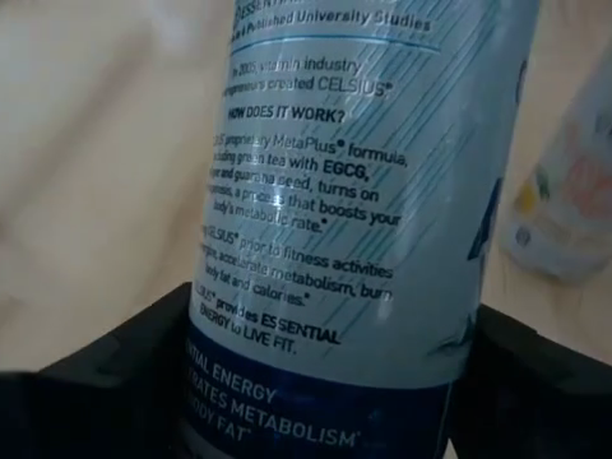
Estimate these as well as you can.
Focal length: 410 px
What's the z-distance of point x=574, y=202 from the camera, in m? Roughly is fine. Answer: 0.20 m
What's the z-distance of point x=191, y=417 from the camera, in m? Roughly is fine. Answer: 0.07 m
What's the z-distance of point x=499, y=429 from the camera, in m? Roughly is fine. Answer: 0.07 m
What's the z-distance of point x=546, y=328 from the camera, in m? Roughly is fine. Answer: 0.23 m
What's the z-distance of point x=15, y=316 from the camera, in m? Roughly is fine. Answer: 0.23 m
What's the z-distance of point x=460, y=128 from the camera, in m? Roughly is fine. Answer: 0.06 m
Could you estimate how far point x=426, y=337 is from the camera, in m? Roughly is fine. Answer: 0.07 m
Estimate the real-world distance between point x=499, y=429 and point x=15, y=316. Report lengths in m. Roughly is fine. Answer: 0.26 m
